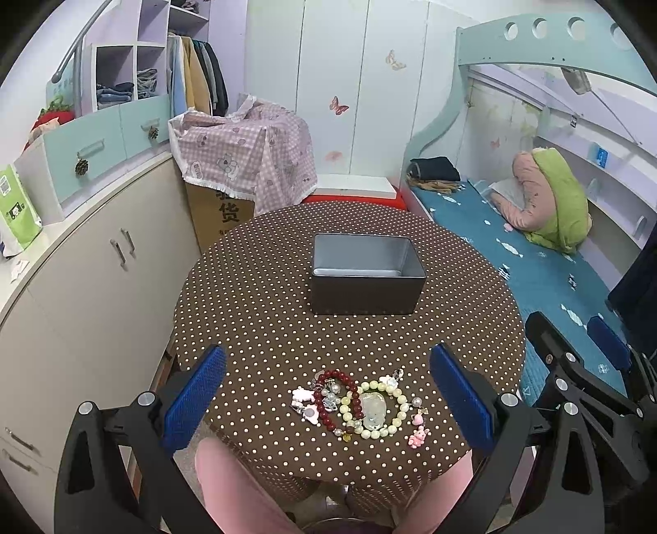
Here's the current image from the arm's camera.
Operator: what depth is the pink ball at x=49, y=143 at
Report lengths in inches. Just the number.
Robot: pink ball not found
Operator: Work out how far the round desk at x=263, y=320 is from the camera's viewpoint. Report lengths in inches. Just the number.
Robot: 12.7
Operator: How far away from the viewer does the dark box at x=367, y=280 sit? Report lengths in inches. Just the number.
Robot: 11.7
